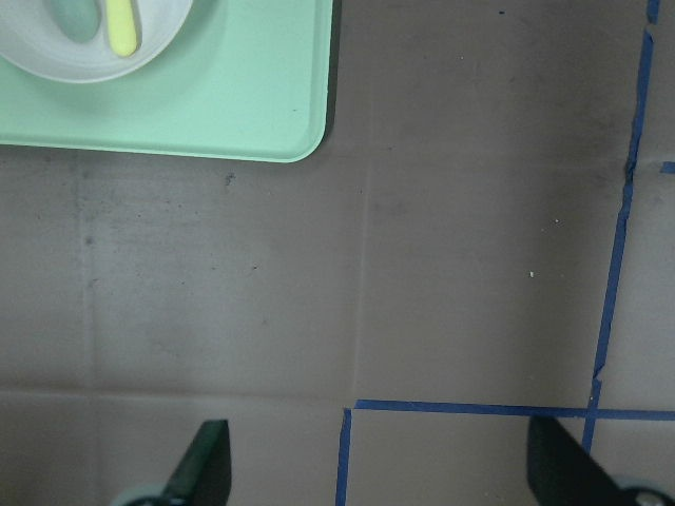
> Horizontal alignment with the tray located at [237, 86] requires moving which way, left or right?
left
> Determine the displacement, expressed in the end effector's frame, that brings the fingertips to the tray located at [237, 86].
left 3.9 inches, then up 6.8 inches, then forward 10.6 inches
